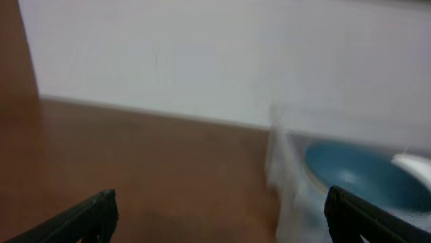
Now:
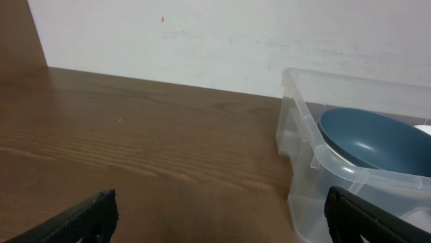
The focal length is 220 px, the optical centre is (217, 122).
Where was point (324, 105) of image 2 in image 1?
[308, 138]
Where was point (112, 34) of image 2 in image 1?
[106, 65]
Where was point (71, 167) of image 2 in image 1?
[57, 200]
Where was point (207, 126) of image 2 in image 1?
[196, 158]
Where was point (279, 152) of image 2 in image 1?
[267, 186]
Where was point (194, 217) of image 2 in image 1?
out of view
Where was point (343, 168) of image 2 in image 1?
hidden
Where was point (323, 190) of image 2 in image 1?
[307, 225]
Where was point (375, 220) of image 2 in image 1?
on the gripper
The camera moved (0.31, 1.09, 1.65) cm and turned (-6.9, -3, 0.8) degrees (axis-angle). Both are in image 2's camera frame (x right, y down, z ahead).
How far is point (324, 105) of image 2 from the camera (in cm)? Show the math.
Same point in image 1: (308, 138)
Lens distortion: small
Without the rotation = (308, 138) rotated by (6.9, 3, -0.8) degrees = (322, 110)
Disparity in y = 110 - 105 = 5 px, too small to triangulate
Depth ≈ 41.8 cm
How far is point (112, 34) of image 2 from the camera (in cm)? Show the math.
Same point in image 1: (106, 65)
Lens distortion: small
Without the rotation = (106, 65) rotated by (6.9, 3, -0.8) degrees = (115, 39)
Disparity in y = 39 - 34 = 5 px, too small to triangulate
Depth ≈ 57.5 cm
